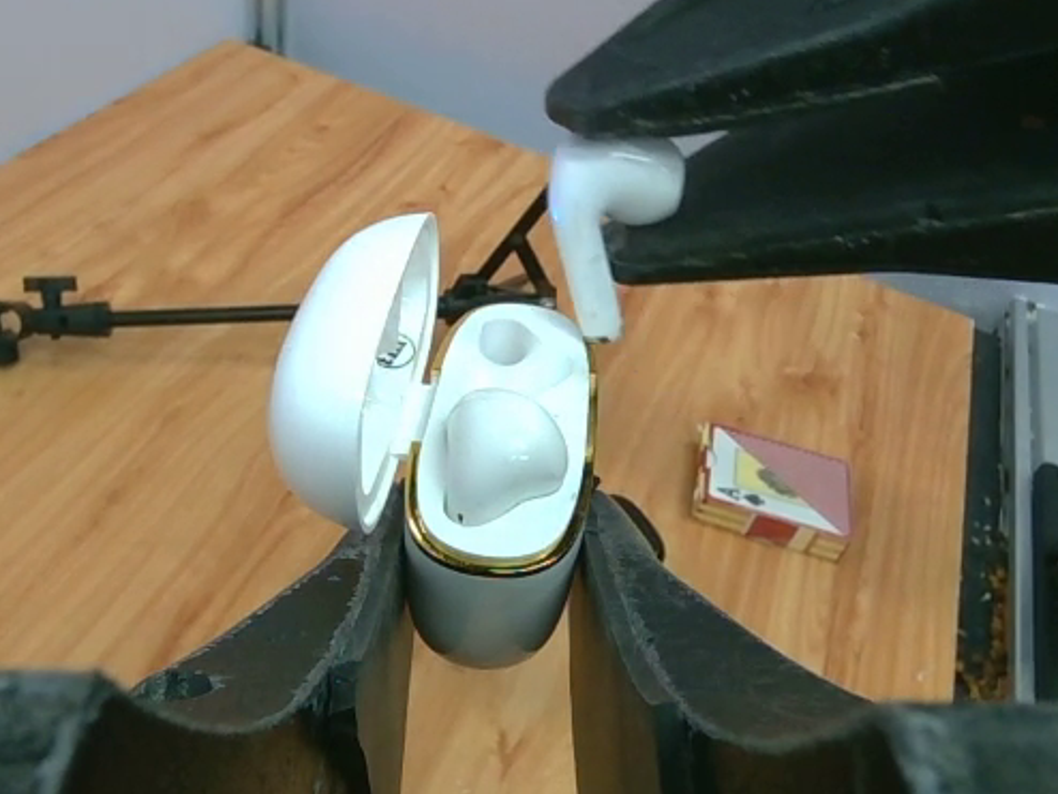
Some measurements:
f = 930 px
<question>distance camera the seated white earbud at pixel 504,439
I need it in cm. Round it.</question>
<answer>about 11 centimeters</answer>
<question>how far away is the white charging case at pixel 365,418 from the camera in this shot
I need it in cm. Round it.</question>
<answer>about 11 centimeters</answer>
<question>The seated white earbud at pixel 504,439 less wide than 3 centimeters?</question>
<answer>yes</answer>
